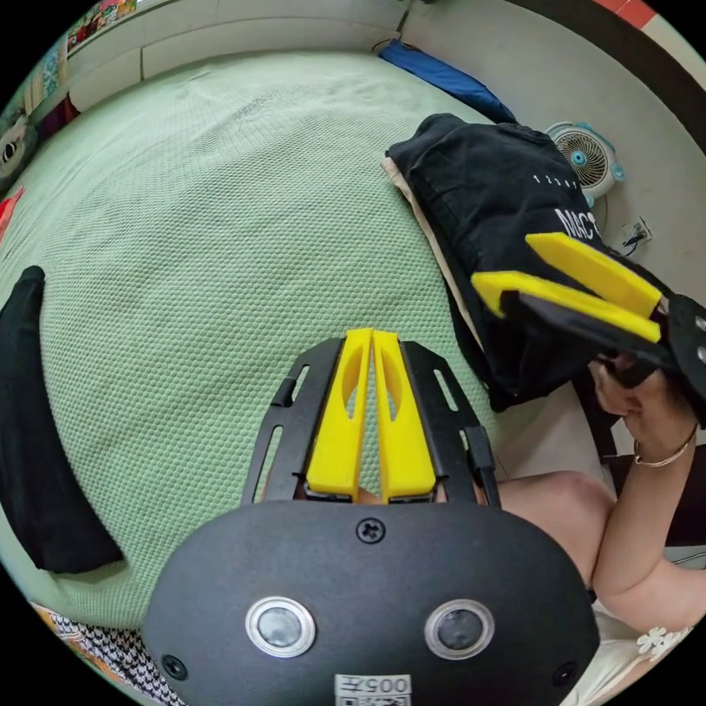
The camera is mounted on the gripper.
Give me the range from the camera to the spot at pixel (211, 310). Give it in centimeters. Somewhere near 32.3 centimeters.
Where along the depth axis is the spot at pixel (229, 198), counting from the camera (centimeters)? Roughly 35.9 centimeters from the viewpoint.
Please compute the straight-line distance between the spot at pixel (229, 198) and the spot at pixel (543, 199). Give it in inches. I'd say 21.1 inches.
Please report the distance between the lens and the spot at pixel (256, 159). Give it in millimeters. I'd say 378 millimeters.
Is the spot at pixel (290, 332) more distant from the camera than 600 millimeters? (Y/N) N
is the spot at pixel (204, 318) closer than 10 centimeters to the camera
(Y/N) N
